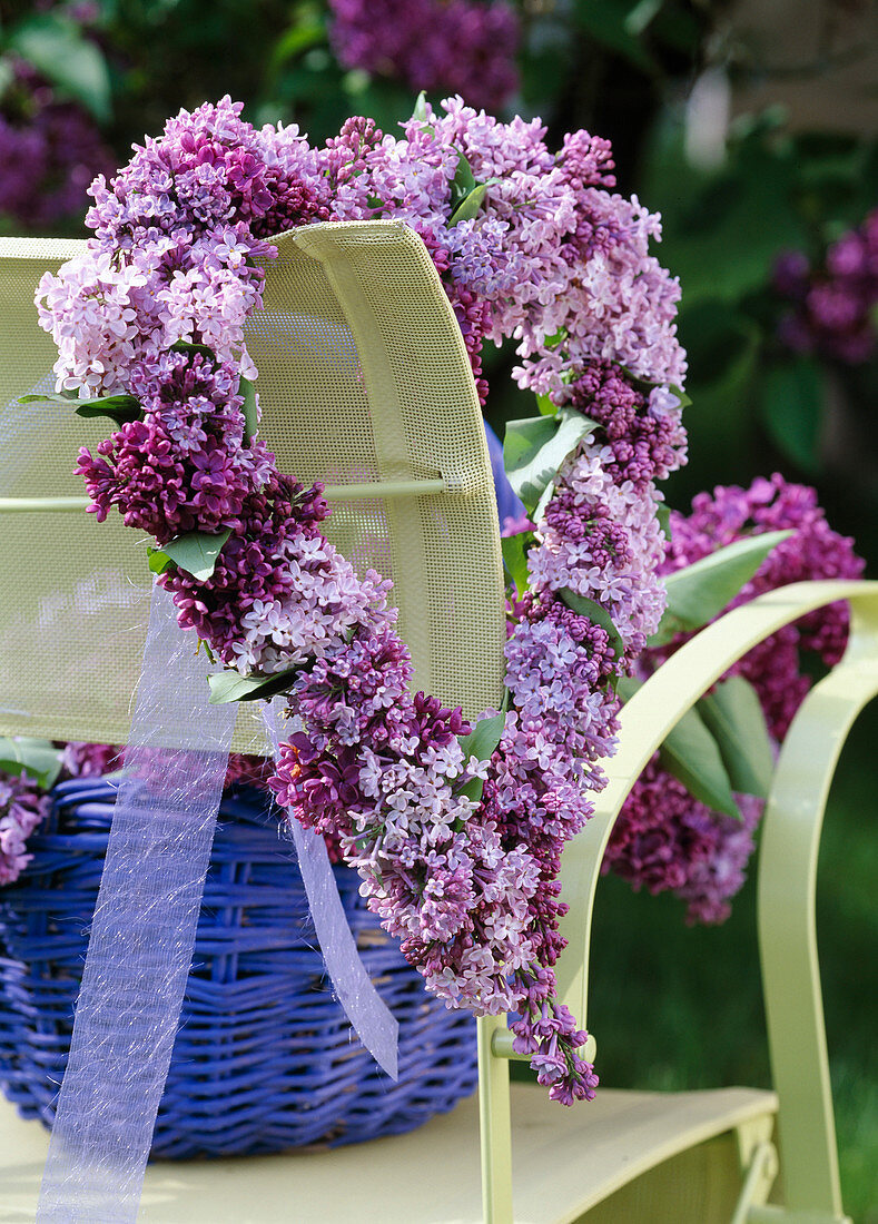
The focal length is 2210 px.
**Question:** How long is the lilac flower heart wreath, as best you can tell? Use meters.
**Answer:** 0.357 m

